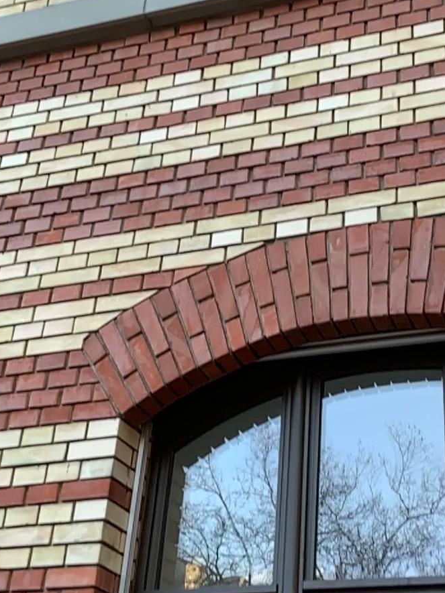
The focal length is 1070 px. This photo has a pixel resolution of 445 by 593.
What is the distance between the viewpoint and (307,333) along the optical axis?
3.61 m

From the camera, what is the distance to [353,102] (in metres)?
4.02

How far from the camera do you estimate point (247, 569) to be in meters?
4.20

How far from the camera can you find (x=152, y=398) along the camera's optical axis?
3.77 meters

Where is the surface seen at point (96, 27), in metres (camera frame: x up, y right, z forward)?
(1.20, -0.56, 4.75)

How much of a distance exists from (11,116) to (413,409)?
2.17 metres

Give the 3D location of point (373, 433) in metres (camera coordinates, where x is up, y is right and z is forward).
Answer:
(-0.60, 0.66, 4.67)

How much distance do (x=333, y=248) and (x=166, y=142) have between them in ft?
3.14

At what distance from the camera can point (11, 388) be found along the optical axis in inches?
156

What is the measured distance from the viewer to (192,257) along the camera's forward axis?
12.9 ft

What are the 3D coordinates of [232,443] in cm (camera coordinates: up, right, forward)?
(-57, 4, 420)

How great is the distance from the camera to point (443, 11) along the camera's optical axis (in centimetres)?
405

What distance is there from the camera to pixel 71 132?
4542 millimetres

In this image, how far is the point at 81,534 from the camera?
3557 mm
